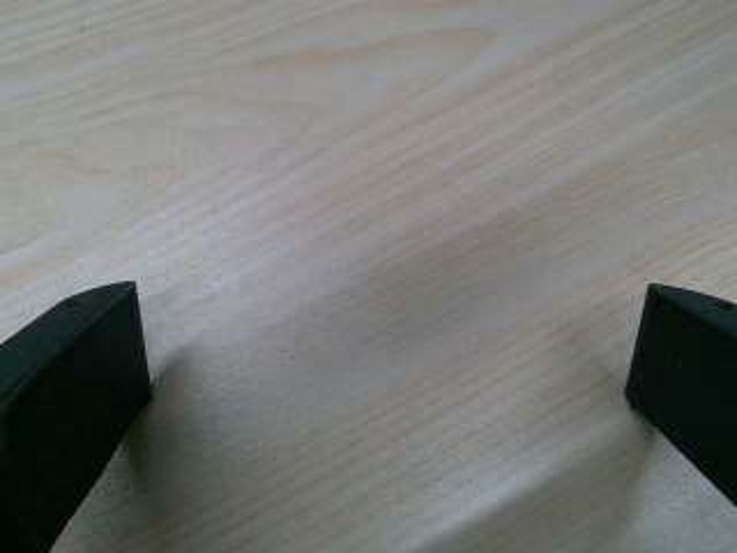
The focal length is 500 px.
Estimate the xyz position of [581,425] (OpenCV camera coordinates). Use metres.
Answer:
(0.059, 0.041, 0.142)

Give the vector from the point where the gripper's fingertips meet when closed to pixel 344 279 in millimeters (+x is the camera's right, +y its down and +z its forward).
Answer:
(-11, -7, 39)

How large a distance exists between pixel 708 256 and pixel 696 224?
0.012m

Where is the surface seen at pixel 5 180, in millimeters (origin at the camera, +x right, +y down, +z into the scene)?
(-122, -32, 160)

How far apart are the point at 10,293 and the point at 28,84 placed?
0.085 meters

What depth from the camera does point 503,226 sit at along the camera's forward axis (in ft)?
0.535

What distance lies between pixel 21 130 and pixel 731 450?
0.216 metres

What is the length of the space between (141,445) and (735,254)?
18.8 centimetres

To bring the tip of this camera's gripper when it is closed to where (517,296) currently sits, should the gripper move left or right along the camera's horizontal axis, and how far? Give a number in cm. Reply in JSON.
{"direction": "right", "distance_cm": 4.2}

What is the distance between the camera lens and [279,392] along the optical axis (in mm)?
139

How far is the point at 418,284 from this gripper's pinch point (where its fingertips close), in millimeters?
42

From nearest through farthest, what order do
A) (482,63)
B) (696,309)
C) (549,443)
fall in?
(696,309)
(549,443)
(482,63)

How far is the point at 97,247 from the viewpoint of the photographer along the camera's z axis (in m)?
0.152

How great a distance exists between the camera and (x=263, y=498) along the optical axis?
12.9 cm

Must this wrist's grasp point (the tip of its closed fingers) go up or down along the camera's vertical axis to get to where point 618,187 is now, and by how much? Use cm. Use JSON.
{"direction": "up", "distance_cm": 3.7}

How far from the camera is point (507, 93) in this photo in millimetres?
184

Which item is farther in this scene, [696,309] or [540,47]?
[540,47]

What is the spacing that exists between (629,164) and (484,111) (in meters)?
0.052

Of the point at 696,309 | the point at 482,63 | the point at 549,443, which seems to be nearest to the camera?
the point at 696,309

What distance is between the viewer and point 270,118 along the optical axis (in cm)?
17.5

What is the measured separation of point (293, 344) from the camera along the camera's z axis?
145 millimetres

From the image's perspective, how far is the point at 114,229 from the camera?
0.508 ft

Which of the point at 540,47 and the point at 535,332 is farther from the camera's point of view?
the point at 540,47

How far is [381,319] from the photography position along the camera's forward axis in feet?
0.490

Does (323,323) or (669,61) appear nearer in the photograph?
(323,323)

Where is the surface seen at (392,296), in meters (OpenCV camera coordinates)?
(0.007, 0.006, 0.152)

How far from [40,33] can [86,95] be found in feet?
0.142
